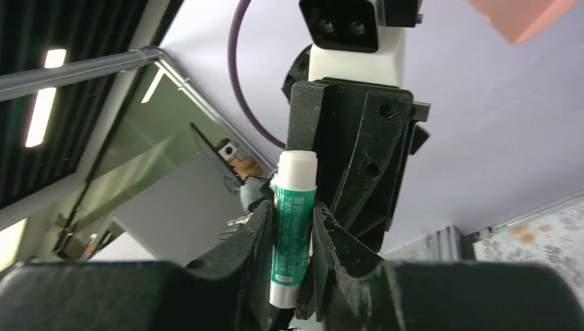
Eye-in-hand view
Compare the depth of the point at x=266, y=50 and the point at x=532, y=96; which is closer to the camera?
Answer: The point at x=532, y=96
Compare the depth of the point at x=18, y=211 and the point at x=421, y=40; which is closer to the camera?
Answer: The point at x=421, y=40
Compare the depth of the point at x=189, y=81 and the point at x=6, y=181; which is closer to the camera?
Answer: The point at x=189, y=81
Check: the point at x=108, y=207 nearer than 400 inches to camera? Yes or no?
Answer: Yes
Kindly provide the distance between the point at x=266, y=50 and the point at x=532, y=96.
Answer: Approx. 23.3 inches
